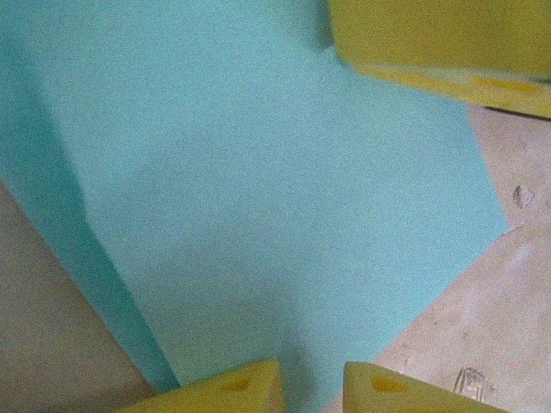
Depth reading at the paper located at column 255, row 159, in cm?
9.0
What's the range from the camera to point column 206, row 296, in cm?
8.7
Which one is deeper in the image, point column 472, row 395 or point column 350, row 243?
point column 472, row 395
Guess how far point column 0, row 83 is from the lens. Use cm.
6.9
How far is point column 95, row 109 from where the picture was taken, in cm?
7.6
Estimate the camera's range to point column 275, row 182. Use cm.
9.3
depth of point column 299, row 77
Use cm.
9.3
